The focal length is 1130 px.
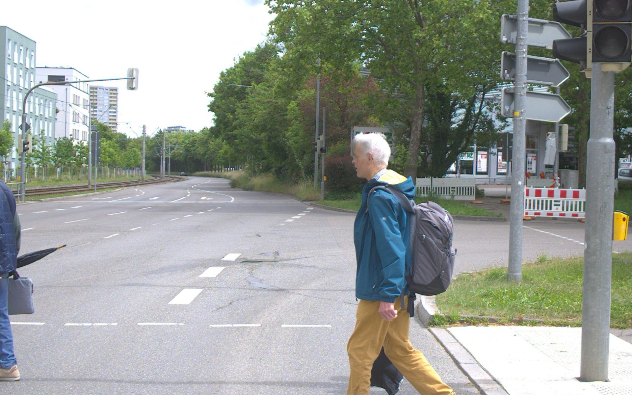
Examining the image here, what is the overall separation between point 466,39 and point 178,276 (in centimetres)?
2586

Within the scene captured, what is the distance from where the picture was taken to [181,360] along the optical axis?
932 cm

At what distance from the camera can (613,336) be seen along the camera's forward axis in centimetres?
1059

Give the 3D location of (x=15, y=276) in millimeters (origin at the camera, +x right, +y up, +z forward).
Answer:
(-2072, -577, 7838)

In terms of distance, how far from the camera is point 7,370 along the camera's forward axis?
26.3ft

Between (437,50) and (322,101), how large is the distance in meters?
20.4

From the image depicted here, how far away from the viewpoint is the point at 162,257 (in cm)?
1882

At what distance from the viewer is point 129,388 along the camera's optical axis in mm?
8073

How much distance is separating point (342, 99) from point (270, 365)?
50.6 metres

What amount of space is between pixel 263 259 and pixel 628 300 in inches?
301

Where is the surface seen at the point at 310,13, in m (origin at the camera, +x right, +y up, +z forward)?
(-0.13, 6.44, 40.76)

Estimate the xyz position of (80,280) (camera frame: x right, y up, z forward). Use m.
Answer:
(-3.12, -1.16, 15.09)

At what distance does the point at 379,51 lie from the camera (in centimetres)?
4636

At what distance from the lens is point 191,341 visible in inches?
400

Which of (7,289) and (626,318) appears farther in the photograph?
(626,318)

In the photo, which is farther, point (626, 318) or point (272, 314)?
point (272, 314)

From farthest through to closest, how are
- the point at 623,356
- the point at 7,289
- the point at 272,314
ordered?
the point at 272,314 → the point at 623,356 → the point at 7,289

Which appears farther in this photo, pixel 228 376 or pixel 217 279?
pixel 217 279

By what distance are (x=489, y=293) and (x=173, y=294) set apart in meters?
3.81

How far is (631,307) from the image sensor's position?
12.0 meters

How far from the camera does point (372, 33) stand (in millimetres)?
44596

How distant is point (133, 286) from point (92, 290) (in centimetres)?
57

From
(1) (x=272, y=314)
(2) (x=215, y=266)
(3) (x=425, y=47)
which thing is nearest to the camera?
(1) (x=272, y=314)
